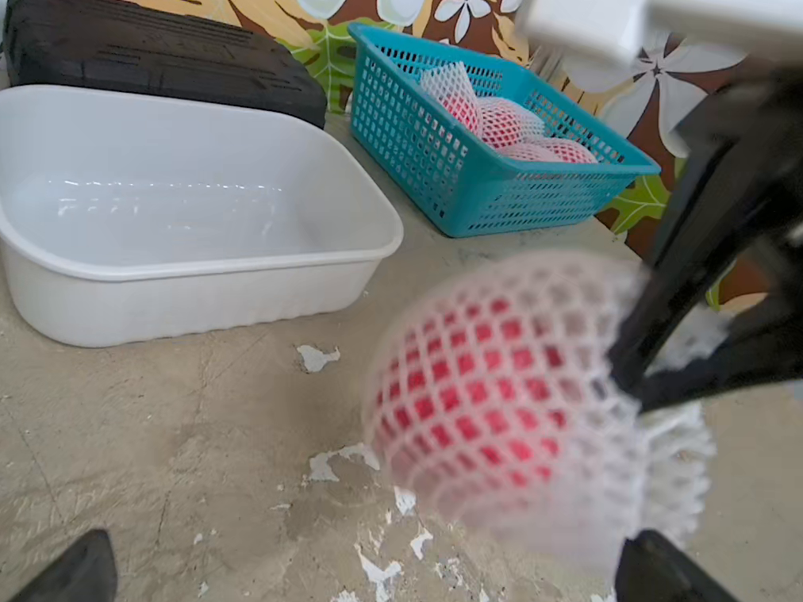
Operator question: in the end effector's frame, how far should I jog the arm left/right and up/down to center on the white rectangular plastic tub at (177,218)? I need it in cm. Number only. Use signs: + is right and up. [-14, -6]
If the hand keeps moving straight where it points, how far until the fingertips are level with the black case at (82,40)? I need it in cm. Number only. 34
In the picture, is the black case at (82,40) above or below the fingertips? above
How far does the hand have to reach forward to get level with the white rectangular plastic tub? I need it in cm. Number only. 29
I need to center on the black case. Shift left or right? left
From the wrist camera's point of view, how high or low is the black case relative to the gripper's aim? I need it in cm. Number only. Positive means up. 5
